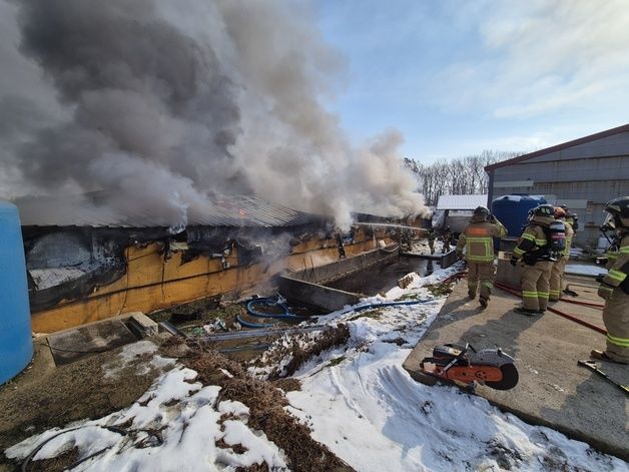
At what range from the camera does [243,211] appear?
9.52m

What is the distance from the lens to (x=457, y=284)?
5965 millimetres

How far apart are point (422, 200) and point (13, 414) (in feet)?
73.0

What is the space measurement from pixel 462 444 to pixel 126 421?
242 centimetres

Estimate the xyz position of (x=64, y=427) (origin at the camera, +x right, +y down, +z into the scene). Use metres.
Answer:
(-1.76, 1.34, 2.02)

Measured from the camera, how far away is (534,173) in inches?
523

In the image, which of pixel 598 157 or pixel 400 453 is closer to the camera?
pixel 400 453

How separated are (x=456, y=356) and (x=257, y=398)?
1.70 meters

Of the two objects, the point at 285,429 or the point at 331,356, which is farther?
the point at 331,356

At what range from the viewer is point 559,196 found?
12719 mm

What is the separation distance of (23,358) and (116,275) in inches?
131

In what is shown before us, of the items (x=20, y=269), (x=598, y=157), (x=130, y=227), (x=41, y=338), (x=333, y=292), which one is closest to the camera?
(x=20, y=269)

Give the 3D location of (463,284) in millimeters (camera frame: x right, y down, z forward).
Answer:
(3059, 989, 5906)

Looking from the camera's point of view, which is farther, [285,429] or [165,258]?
[165,258]

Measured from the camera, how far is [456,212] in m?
28.2

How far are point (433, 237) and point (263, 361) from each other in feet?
41.0

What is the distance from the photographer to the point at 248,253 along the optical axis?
8211 mm

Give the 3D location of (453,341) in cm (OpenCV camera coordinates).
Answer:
(163, 123, 337)

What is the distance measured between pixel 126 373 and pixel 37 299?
3494 mm

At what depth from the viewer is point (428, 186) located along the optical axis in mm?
63531

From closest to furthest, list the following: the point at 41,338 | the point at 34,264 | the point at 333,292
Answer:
1. the point at 41,338
2. the point at 34,264
3. the point at 333,292

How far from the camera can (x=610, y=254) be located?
3.22m

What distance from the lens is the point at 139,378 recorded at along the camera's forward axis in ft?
8.41
